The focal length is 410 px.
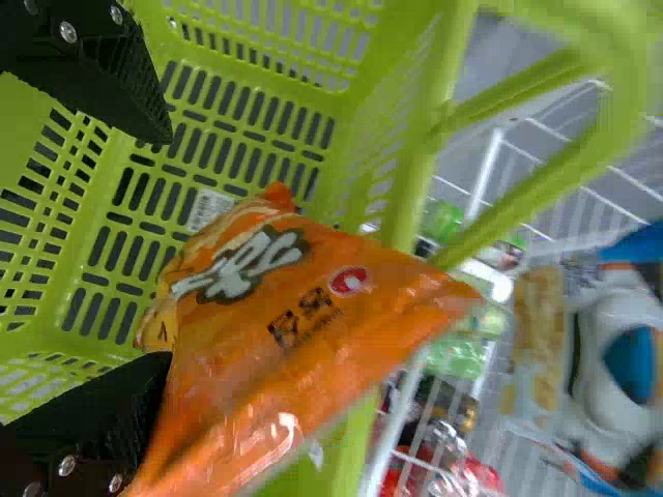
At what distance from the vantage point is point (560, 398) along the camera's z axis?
0.324 meters

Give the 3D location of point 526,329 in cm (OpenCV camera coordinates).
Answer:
(17.7, 7.8, 37.7)

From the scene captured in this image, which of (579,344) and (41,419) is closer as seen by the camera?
(41,419)

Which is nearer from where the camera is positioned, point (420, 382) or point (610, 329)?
point (610, 329)

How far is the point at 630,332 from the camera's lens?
29.8 centimetres

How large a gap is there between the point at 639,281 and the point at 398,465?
369mm

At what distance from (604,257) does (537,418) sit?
0.150 meters

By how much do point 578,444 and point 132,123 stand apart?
358mm

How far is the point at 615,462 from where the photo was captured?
281mm

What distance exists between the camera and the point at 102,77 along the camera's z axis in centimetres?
11.5

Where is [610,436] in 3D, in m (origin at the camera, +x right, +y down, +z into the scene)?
(0.195, 0.136, 0.287)

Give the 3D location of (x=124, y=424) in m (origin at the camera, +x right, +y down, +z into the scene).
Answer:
(-0.058, 0.049, 0.111)

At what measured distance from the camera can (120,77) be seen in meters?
0.120

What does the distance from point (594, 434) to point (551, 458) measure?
0.095 m

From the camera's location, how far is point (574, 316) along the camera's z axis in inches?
13.21

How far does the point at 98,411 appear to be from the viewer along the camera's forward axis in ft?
0.353

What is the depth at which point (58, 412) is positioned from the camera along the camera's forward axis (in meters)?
0.106

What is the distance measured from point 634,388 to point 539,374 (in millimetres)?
73

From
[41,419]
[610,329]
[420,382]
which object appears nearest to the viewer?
[41,419]

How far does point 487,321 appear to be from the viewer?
0.639m

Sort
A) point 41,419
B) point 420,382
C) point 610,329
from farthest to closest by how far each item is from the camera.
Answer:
point 420,382 → point 610,329 → point 41,419

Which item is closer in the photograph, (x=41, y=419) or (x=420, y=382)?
(x=41, y=419)

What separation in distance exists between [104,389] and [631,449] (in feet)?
1.074
